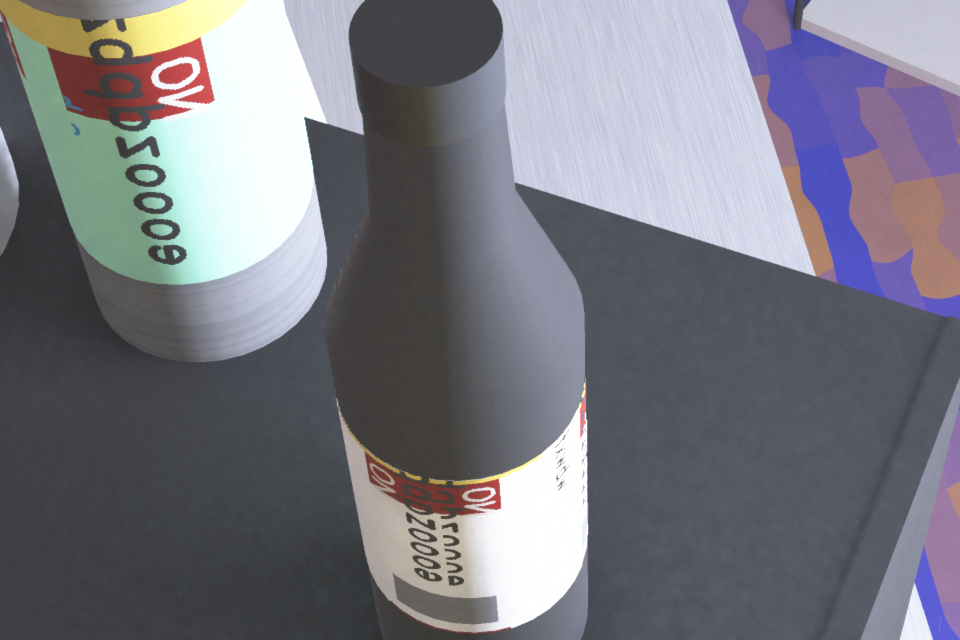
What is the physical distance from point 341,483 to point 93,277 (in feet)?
0.33

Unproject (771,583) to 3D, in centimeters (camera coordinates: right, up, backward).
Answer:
(8.3, -7.5, -57.5)

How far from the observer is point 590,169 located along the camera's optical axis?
4.515ft

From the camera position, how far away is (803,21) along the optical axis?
250.4 cm

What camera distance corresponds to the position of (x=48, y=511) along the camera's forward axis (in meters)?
0.60

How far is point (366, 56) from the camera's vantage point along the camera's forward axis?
38.6 cm

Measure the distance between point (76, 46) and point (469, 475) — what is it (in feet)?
0.52

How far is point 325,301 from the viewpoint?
0.64 meters

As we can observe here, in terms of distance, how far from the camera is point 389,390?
44.5 centimetres

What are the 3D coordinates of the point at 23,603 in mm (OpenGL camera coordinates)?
(-132, -82, -583)

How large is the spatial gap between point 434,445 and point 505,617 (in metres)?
0.08

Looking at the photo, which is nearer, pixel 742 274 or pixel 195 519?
pixel 195 519

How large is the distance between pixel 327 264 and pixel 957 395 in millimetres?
204

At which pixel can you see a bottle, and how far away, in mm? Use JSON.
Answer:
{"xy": [457, 347], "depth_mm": 435}

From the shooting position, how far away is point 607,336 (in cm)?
62.9

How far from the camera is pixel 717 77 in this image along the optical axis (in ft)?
4.66

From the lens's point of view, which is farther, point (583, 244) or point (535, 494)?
point (583, 244)
